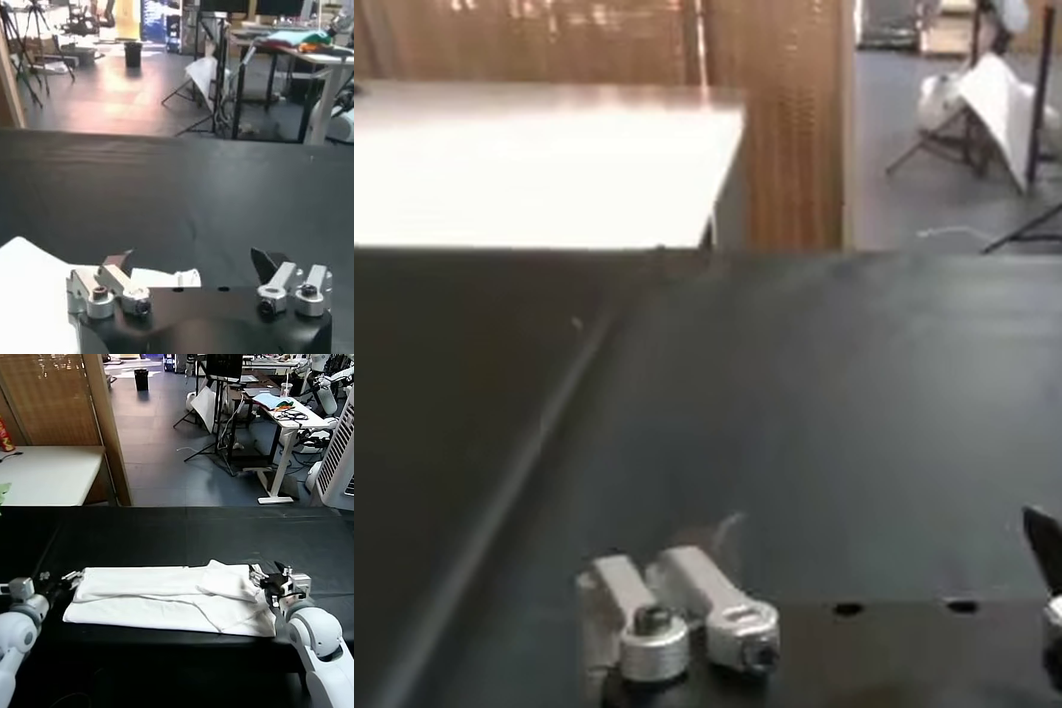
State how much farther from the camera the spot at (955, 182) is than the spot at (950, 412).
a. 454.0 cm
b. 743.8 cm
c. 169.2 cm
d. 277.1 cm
d.

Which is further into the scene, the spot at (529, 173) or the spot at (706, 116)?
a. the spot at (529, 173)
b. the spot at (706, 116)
b.

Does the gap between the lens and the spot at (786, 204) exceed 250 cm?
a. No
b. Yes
a.

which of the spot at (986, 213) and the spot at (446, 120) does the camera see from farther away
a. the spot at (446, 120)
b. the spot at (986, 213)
b.

